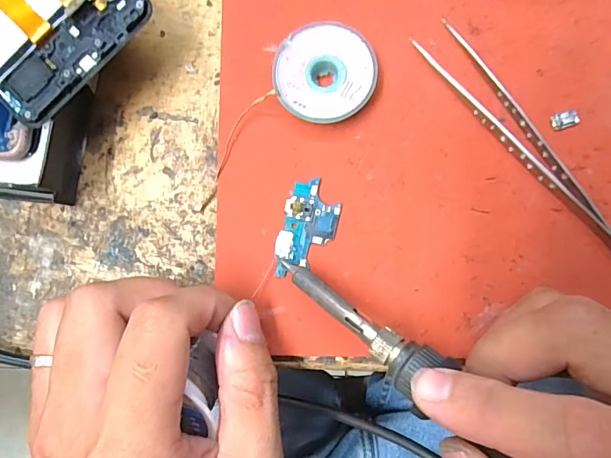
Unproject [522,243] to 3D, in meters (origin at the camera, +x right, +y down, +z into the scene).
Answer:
(0.094, 0.006, 0.188)

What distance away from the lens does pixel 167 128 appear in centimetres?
21.2

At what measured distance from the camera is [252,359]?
16.8cm

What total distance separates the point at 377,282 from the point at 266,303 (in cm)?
5.0

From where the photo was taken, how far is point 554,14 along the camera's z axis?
19.4cm

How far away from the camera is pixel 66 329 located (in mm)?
153

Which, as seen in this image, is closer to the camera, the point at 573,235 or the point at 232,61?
the point at 573,235

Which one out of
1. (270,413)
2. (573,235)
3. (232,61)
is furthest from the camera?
(232,61)

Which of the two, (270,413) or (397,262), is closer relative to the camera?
(270,413)

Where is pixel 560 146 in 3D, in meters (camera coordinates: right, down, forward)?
(0.111, -0.036, 0.189)

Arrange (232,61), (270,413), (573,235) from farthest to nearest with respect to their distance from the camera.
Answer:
(232,61) > (573,235) > (270,413)

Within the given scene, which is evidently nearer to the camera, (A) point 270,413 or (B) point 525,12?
(A) point 270,413

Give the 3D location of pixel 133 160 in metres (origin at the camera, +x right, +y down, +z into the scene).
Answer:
(-0.084, -0.033, 0.213)

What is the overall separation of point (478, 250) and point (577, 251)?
41mm

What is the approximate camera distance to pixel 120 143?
21.4 centimetres

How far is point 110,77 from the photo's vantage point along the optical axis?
0.21 metres

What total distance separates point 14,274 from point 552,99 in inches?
10.41

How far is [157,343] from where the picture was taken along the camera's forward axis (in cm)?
14.3

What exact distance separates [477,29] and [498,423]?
16.6cm

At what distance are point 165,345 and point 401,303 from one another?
0.10 meters

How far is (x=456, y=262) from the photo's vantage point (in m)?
0.19

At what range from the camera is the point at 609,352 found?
0.409 ft

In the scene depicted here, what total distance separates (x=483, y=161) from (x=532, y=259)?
0.156ft
